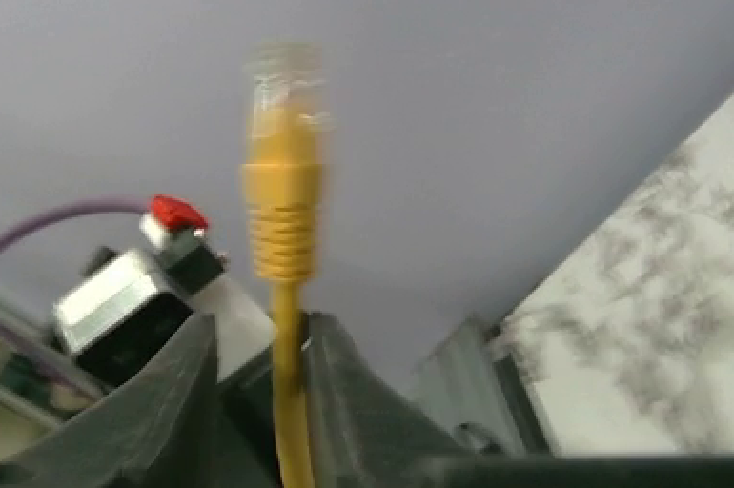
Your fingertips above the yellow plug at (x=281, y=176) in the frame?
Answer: No.
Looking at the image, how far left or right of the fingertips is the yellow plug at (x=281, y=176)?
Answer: 3 mm right.
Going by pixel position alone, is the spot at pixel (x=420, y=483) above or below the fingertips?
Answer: Below.
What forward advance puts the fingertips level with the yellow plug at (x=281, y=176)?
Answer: 9 mm.
